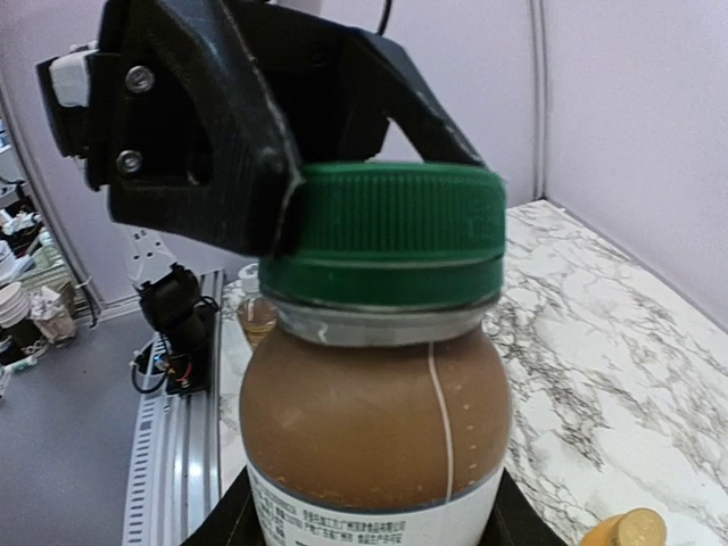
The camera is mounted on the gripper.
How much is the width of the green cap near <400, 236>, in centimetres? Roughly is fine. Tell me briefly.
A grasp on the green cap near <400, 236> requires a jaw opening of about 2 cm.

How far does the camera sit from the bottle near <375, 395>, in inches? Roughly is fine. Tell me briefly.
The distance between the lens and the bottle near <375, 395> is 2 in.

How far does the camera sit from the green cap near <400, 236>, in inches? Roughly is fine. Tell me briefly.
From the lens, the green cap near <400, 236> is about 2 in away.

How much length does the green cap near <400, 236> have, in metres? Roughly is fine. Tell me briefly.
End to end, the green cap near <400, 236> spans about 0.03 m.

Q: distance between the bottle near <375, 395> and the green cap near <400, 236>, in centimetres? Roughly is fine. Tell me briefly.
The distance separating the bottle near <375, 395> and the green cap near <400, 236> is roughly 2 cm.

